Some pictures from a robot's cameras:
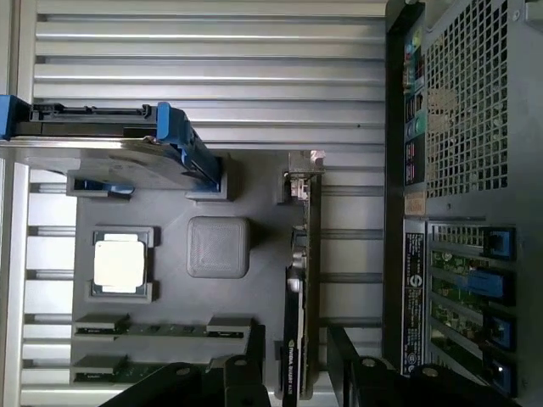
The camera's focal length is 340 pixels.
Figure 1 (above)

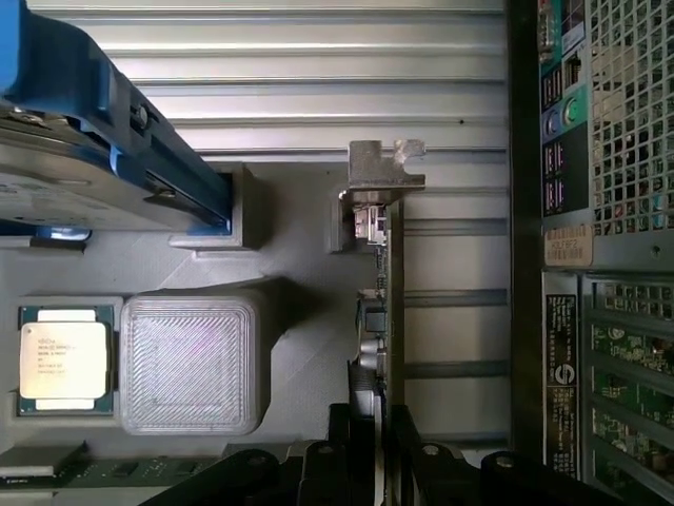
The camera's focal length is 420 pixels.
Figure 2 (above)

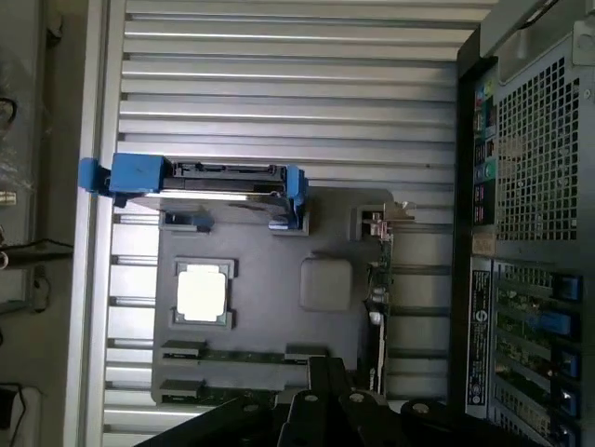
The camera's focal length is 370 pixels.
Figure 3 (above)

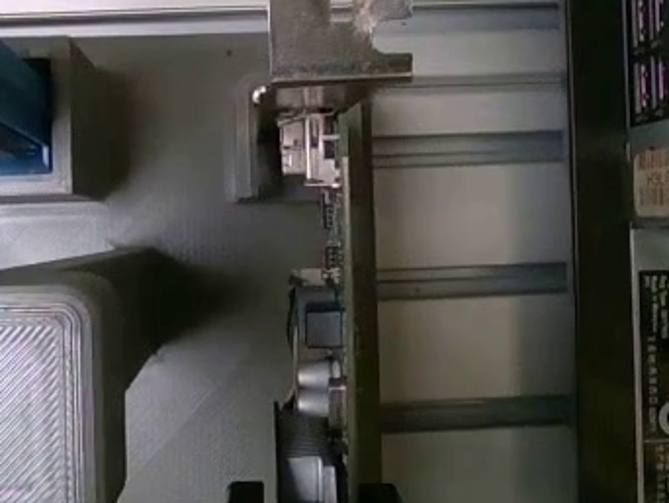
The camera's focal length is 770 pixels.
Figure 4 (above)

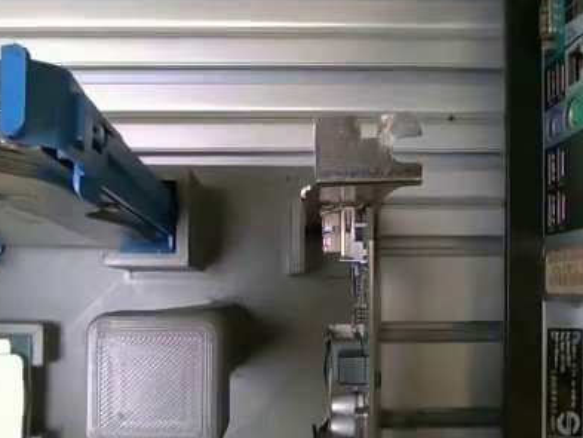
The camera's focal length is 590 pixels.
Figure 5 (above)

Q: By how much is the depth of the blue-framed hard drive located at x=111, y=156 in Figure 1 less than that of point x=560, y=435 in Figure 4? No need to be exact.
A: 7 centimetres
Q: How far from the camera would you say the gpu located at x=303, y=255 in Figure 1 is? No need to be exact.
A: approx. 22 centimetres
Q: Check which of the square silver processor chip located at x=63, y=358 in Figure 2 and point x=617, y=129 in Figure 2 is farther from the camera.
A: the square silver processor chip located at x=63, y=358 in Figure 2
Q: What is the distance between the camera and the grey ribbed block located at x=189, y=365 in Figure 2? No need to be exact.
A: approx. 8 centimetres
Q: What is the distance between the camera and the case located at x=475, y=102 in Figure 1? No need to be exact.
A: approx. 19 centimetres
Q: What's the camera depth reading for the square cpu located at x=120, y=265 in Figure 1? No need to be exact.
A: approx. 28 centimetres
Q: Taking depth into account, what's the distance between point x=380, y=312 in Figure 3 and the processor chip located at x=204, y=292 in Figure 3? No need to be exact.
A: approx. 16 centimetres
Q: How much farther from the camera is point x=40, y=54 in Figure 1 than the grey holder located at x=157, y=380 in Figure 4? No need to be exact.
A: 9 centimetres
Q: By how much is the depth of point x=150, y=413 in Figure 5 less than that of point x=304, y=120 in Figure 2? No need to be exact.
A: 12 centimetres
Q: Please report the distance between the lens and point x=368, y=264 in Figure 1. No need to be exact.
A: approx. 30 centimetres
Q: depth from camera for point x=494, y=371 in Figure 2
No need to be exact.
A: approx. 23 centimetres
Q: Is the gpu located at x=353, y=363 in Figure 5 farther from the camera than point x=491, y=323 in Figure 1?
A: no
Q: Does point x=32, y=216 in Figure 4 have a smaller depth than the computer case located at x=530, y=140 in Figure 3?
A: yes
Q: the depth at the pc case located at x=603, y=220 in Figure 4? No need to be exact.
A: approx. 22 centimetres
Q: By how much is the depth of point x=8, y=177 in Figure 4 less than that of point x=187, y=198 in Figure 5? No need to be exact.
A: 5 centimetres
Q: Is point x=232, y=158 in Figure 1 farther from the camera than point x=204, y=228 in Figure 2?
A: yes
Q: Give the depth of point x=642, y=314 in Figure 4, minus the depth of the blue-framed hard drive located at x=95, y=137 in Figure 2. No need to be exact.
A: 14 centimetres
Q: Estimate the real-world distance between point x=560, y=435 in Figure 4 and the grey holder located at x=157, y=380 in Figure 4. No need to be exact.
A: approx. 12 centimetres
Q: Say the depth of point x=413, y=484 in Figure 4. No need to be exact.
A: approx. 24 centimetres
